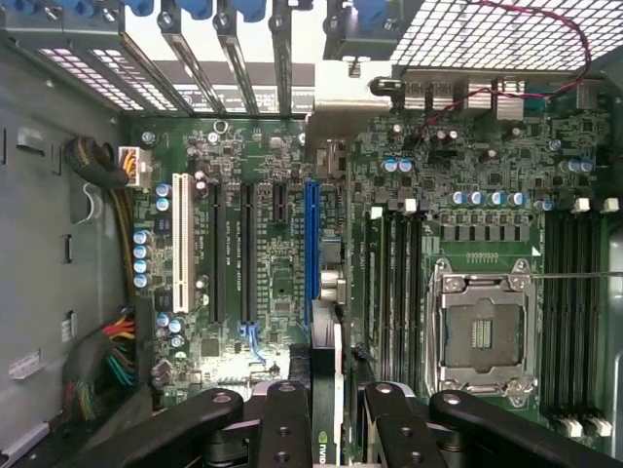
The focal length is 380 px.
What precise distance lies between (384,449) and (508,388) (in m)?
0.23

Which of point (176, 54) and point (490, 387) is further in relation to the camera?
point (490, 387)

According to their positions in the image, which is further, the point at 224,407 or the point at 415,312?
the point at 415,312

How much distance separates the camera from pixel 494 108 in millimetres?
229

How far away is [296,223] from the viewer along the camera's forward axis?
252 mm

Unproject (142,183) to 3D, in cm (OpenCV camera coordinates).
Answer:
(-10.2, -3.3, 23.1)

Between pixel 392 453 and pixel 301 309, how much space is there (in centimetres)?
18.0

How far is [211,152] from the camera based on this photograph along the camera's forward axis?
0.813ft

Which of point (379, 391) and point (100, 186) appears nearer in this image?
point (379, 391)

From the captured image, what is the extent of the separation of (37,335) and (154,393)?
0.335ft

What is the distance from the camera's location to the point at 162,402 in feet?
0.82

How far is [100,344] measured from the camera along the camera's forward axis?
19.6 cm

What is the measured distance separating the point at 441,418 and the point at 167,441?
0.07 metres

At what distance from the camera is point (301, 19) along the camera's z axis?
14.2 cm

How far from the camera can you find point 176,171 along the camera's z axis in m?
0.25

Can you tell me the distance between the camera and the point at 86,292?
206mm

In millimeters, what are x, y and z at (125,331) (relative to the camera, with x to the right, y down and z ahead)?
(-106, 53, 218)

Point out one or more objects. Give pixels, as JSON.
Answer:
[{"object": "gpu", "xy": [331, 380]}]
